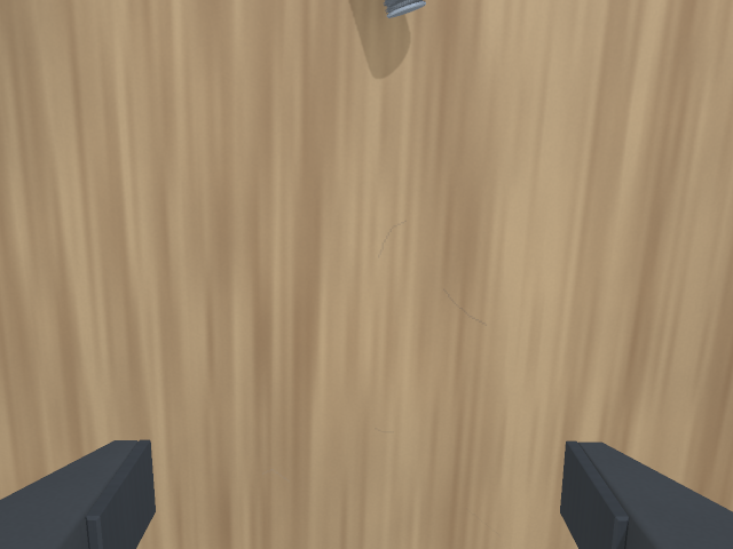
1. Report the depth value at the surface at <112, 50>.
[1] 0.34 metres
[2] 0.08 metres
[3] 0.04 metres
[4] 0.16 metres
[4] 0.16 metres
2. Need depth of the surface at <519, 247> from the camera.
[1] 0.10 metres
[2] 0.18 metres
[2] 0.18 metres
3. Give the depth of the surface at <652, 222> relative to the camera.
[1] 0.18 metres
[2] 0.33 metres
[3] 0.61 metres
[1] 0.18 metres
